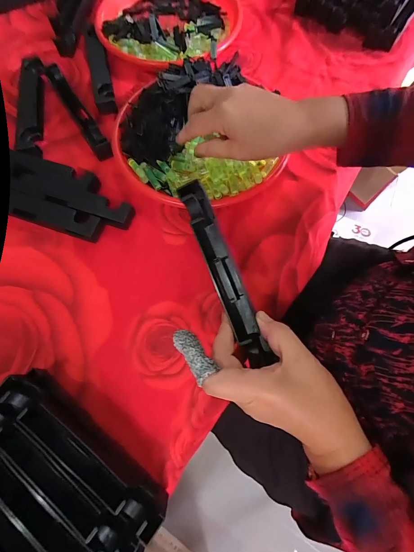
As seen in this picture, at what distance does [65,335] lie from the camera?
14.14 inches

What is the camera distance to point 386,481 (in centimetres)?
21.7

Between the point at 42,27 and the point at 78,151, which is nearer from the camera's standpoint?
the point at 78,151

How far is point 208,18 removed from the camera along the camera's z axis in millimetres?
533

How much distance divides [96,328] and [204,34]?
0.514 m

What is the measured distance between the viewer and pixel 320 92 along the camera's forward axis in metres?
0.492

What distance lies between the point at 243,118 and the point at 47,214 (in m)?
0.276

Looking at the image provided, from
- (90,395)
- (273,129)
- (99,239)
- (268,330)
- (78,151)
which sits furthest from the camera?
(78,151)

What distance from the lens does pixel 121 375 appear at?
34.1 centimetres

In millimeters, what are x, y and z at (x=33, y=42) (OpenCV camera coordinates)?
(-315, -424, 528)

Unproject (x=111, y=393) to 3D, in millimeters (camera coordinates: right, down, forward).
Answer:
(-110, 135, 334)

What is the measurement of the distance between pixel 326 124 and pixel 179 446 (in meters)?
0.374

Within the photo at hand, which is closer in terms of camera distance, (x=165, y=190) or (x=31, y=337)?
(x=31, y=337)

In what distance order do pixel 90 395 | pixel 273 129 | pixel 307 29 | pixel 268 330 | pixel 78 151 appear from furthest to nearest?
1. pixel 307 29
2. pixel 78 151
3. pixel 90 395
4. pixel 273 129
5. pixel 268 330

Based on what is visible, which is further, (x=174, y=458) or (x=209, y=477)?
(x=209, y=477)

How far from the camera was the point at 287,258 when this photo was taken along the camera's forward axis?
0.375 meters

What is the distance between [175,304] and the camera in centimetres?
36.3

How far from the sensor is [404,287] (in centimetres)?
28.8

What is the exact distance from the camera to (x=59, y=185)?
0.397 m

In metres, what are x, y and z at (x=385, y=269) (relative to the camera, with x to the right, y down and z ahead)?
(0.234, -0.008, 0.382)

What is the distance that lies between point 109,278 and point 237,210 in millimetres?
192

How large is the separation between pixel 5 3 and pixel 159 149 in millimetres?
513

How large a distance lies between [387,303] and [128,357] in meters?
0.289
